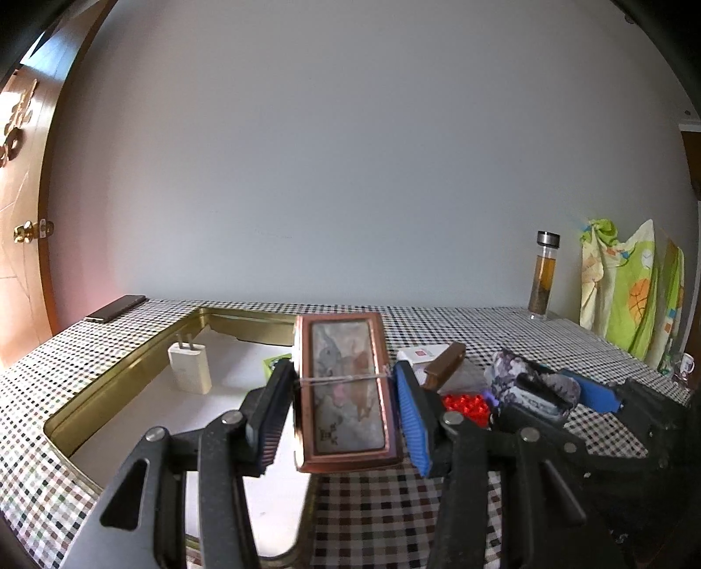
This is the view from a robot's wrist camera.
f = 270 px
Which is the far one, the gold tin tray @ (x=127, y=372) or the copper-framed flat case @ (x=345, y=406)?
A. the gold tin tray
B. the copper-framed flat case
A. the gold tin tray
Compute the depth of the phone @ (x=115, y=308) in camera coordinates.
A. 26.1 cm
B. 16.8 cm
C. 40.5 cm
C. 40.5 cm
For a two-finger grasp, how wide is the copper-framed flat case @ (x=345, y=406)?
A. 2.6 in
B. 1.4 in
B. 1.4 in
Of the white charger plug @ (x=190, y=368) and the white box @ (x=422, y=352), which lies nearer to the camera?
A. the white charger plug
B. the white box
A. the white charger plug
